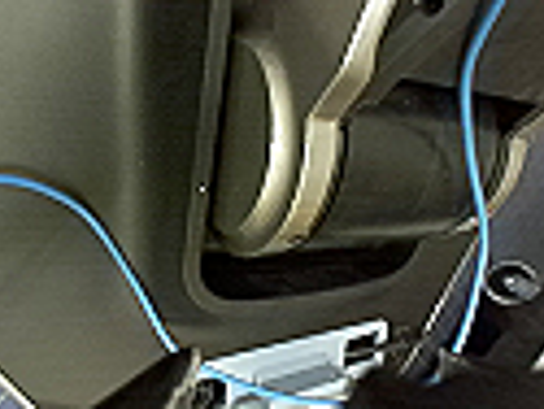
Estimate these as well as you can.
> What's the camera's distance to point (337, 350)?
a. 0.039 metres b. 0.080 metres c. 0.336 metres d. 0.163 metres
c. 0.336 metres
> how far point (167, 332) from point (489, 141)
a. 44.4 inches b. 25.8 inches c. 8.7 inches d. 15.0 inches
c. 8.7 inches
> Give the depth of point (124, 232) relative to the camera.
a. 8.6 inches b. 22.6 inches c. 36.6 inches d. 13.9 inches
a. 8.6 inches
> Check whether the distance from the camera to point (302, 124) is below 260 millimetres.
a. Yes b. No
a. Yes
